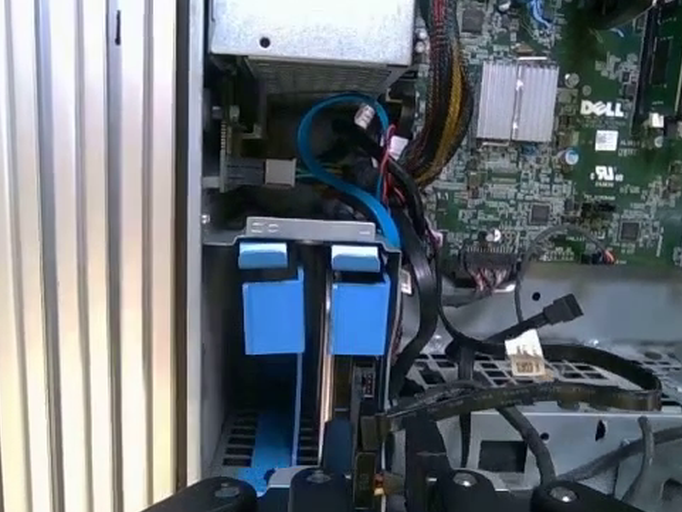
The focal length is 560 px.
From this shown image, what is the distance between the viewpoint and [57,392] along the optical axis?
350 millimetres

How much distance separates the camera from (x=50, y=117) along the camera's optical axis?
32.5cm

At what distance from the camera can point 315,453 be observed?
0.24m

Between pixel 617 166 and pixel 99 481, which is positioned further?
pixel 99 481

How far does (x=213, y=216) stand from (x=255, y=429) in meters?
0.12

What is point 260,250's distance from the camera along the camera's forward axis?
0.19 metres

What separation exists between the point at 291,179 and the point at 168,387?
0.609 ft

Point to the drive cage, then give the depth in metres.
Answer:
(308, 227), 0.190 metres

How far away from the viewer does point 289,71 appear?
19.1 centimetres

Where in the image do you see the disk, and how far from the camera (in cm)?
(356, 314), 19.7 cm

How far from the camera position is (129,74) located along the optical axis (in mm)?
326

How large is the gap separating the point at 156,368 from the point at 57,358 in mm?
62

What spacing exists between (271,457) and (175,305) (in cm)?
13.2

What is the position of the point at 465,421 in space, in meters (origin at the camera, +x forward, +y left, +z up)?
(0.265, -0.059, -0.079)

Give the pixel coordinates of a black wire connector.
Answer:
(370, 436)

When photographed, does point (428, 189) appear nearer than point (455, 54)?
No

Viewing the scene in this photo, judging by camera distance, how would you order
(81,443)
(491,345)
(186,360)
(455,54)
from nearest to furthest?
(186,360) < (455,54) < (491,345) < (81,443)

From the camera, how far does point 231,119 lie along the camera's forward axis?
20.0cm

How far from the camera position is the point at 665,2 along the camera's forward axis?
1.006ft

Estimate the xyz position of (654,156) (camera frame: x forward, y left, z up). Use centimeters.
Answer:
(33.5, -18.7, 5.9)
